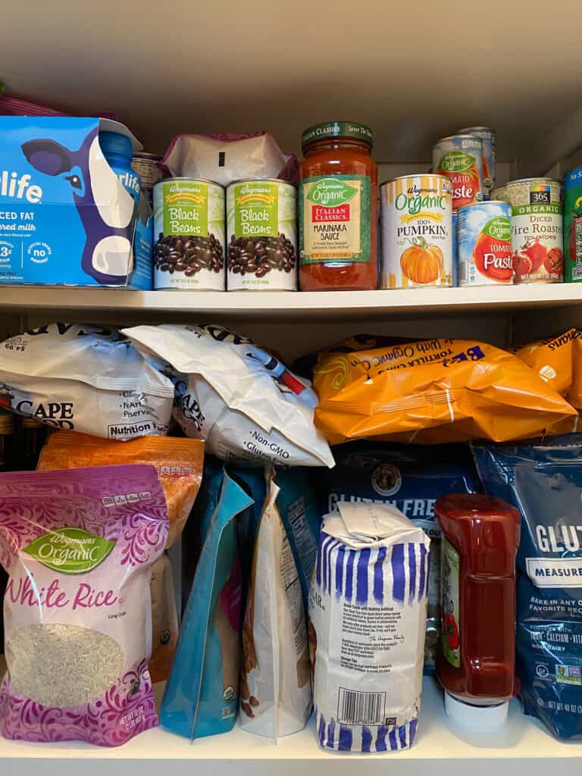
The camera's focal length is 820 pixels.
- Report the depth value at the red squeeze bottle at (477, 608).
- 745 millimetres
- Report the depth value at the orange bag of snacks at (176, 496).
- 800 millimetres
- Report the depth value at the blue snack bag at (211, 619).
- 772 millimetres
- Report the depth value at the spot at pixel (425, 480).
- 882 millimetres
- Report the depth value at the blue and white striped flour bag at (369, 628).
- 715 millimetres
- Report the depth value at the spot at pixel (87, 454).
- 816 millimetres
